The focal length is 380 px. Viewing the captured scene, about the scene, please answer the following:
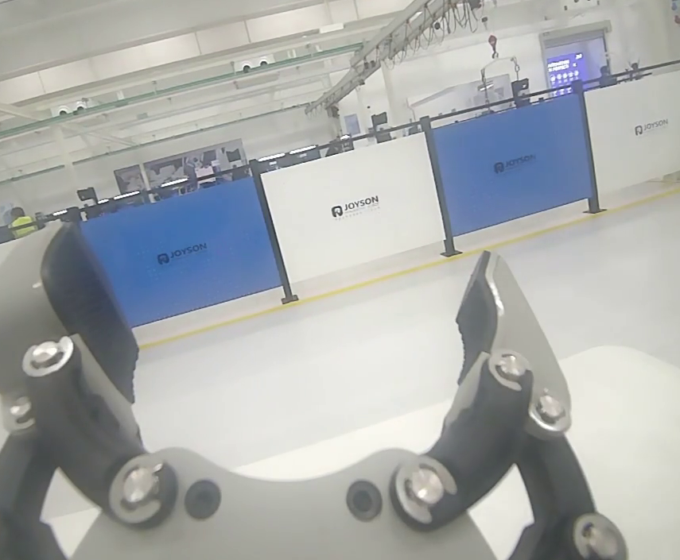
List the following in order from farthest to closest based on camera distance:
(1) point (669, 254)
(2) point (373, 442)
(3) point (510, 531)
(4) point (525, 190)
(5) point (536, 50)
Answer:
(5) point (536, 50) → (4) point (525, 190) → (1) point (669, 254) → (2) point (373, 442) → (3) point (510, 531)

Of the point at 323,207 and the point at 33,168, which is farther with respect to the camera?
the point at 33,168

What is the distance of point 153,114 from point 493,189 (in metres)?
4.818

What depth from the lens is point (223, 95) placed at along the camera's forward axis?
533.6 centimetres

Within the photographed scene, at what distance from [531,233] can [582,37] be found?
4023 mm

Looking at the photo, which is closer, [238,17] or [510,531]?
[510,531]

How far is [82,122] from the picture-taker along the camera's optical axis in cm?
497.3

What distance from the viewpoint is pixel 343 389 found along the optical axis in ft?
6.456

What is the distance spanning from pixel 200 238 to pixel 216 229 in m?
0.149

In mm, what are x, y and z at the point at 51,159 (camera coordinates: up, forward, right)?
(1705, 4782, -4141)

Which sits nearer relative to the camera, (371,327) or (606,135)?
(371,327)

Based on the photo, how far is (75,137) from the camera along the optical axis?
5022 mm

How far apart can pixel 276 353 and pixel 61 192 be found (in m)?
4.758

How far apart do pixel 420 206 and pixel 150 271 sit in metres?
2.266

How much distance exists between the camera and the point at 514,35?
5.452m

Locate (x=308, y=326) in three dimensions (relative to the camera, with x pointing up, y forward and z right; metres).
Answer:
(-0.323, 2.738, -0.220)

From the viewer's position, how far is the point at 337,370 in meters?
2.140

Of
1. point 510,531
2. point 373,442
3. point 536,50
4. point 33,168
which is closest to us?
point 510,531

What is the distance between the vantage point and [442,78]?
6046mm

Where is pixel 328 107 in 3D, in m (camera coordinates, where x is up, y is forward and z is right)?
(2.732, 5.821, -0.156)

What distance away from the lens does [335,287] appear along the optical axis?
10.961 ft

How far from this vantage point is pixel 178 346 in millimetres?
2866

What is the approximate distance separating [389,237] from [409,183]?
1.545ft
